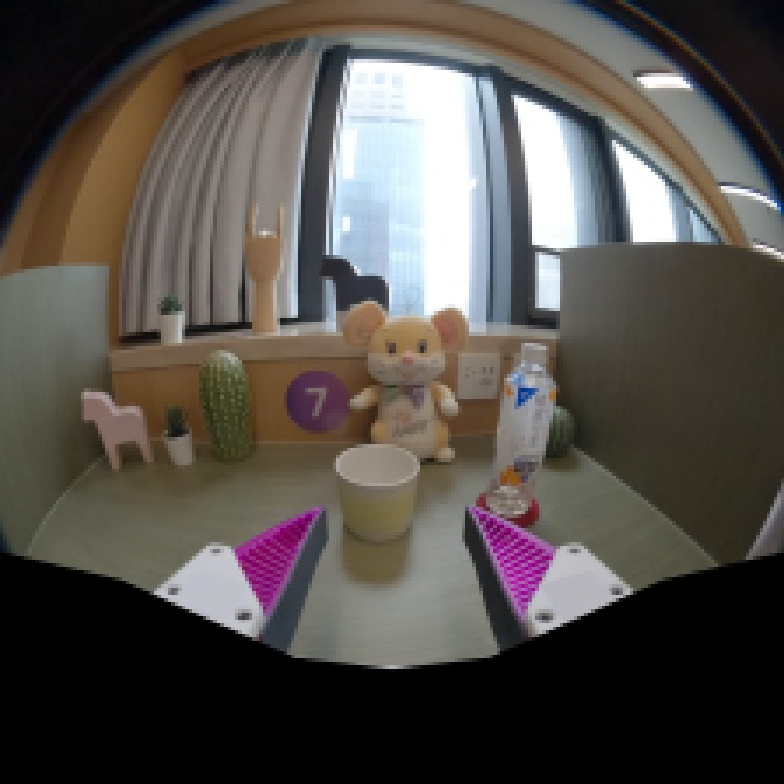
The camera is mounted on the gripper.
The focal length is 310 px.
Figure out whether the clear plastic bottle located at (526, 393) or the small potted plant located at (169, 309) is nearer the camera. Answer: That would be the clear plastic bottle.
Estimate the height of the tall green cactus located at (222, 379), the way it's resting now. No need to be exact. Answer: I'd say 175 millimetres.
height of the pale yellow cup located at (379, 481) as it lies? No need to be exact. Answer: Its top is 86 millimetres up.
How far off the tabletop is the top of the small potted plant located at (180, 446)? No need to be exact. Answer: It reaches 91 millimetres.
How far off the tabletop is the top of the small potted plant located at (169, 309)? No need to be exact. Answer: It reaches 289 millimetres.
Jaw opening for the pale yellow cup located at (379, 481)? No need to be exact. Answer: Somewhere near 76 millimetres.
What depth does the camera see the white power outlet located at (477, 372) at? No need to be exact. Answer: 564 millimetres.
